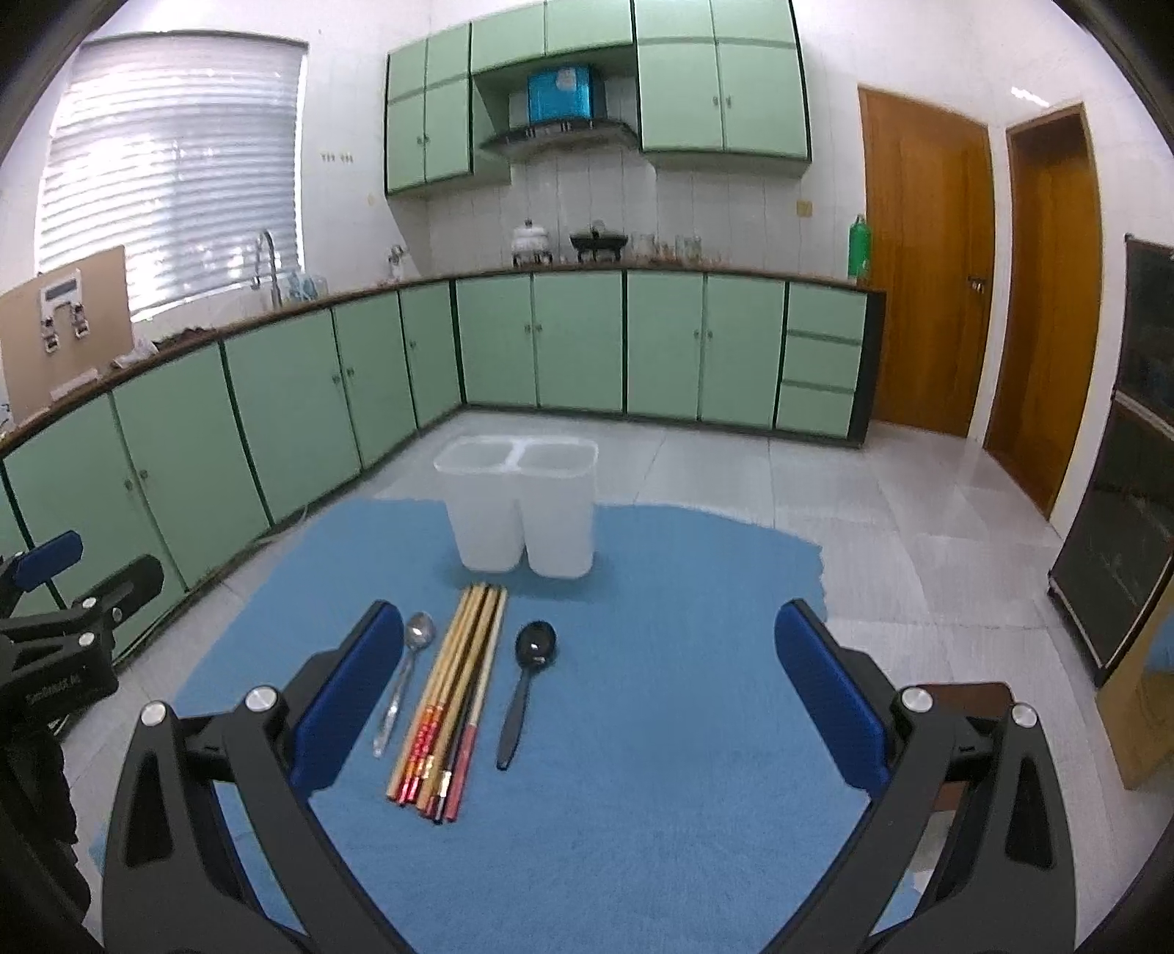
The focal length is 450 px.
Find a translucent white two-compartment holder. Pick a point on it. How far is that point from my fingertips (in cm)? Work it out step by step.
Where the fingertips would meet: at (593, 604), depth ~ 12.9 cm
Translucent white two-compartment holder: at (522, 514), depth ~ 42.4 cm
Forward = object depth - fingertip depth = 42.4 - 12.9 = 29.5 cm
Right of the fingertips ~ -6.5 cm
Down from the fingertips ~ -0.5 cm
Total distance = sqrt(forward**2 + right**2 + down**2) = sqrt(29.5**2 + (-6.5)**2 + (-0.5)**2) = 30.2 cm
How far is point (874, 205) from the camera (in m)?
1.73
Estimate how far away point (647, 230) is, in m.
2.24
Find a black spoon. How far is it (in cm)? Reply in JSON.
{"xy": [535, 645], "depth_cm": 35.9}
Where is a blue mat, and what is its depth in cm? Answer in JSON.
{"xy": [646, 733], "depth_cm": 28.8}
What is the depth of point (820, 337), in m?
1.73
